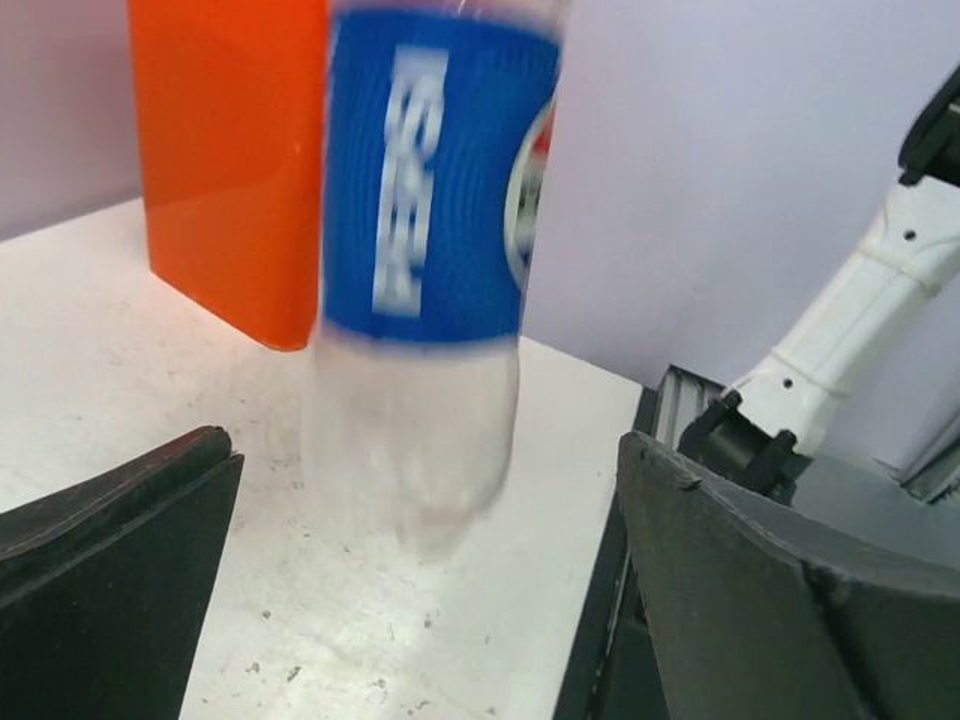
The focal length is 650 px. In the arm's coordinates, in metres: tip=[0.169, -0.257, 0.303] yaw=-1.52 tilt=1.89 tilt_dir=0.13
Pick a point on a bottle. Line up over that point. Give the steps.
Bottle: at (441, 66)
Where the gripper would land: below the picture
Error right in the picture ~ -0.015 m
Error up in the picture ~ 0.027 m
Picture right, in the arm's axes = (cos(yaw), sin(yaw)) = (cos(-1.52), sin(-1.52)) = (0.051, -0.999)
Picture up, in the arm's axes = (-sin(yaw), cos(yaw)) = (0.999, 0.051)
Move = error right * picture right + error up * picture up = -0.015 * (0.051, -0.999) + 0.027 * (0.999, 0.051) = (0.026, 0.016) m
Goal = tip + move = (0.169, -0.257) + (0.026, 0.016) = (0.195, -0.241) m
Length of the move = sqrt(0.026**2 + 0.016**2) = 0.031 m
Lined up already (within 0.02 m)? 0.031 >= 0.02, so no
